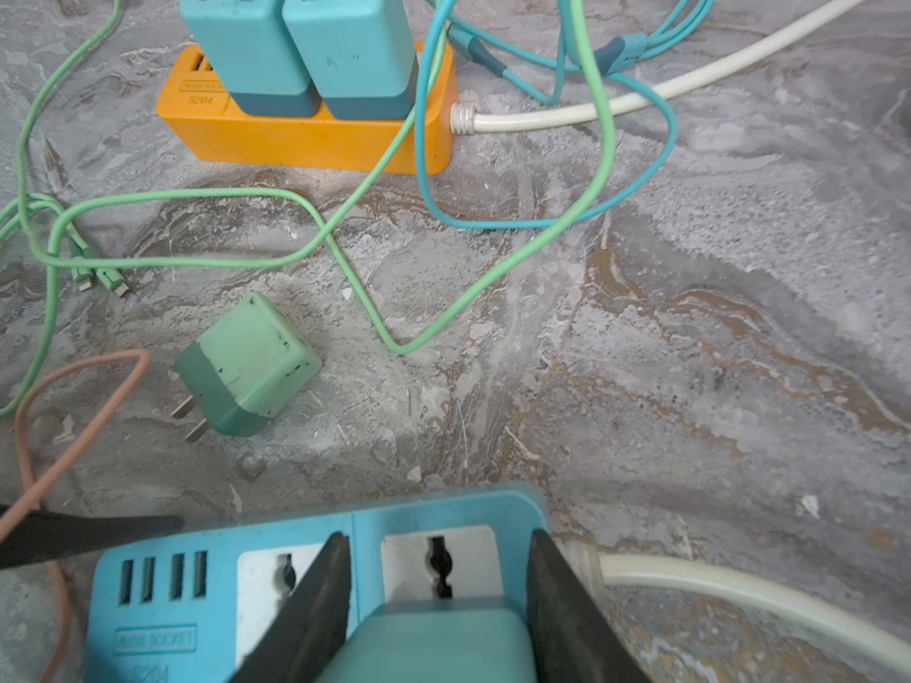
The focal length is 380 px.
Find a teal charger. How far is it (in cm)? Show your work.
Position in the image: (434, 644)
Edge pixels: (348, 640), (530, 640)
Span in the image = 530 - 348 = 182 px
Physical span ≈ 3.7 cm
Depth = focal length · physical span / span in the image = 380 · 3.7 / 182 = 7.7 cm
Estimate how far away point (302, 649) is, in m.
0.063
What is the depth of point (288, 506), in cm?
16.5
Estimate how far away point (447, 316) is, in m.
0.169
